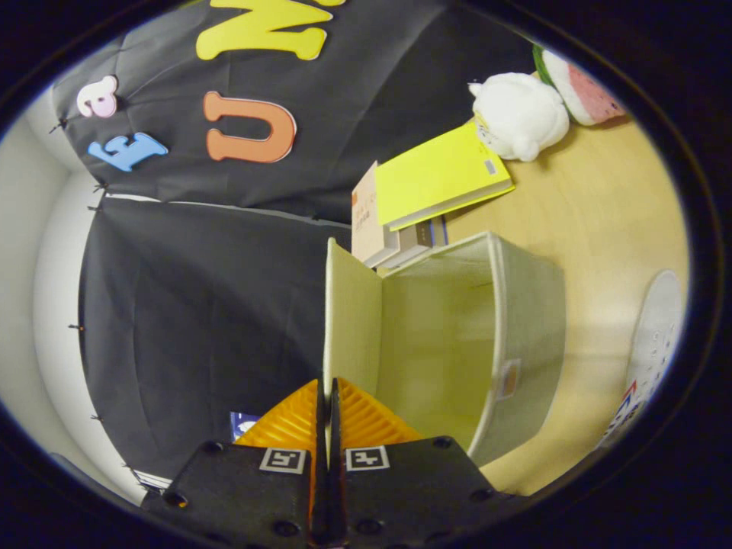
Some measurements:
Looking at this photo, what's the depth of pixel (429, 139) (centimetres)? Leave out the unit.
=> 48.6
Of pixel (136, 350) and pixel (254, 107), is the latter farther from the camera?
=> no
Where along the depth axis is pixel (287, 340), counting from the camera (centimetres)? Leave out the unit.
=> 92.6
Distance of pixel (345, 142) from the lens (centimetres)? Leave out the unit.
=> 52.0
